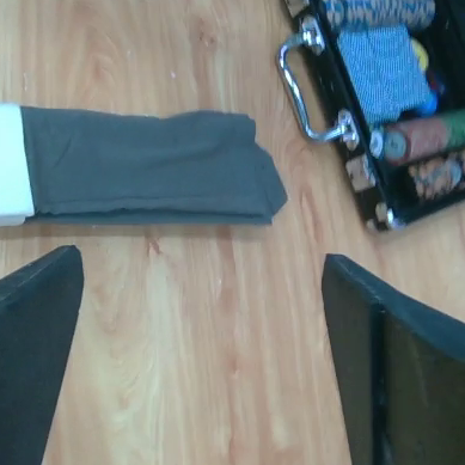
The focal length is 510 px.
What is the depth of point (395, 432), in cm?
8.6
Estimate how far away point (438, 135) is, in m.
0.519
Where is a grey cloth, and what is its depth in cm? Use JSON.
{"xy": [126, 169], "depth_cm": 35.1}
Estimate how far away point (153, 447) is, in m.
0.336
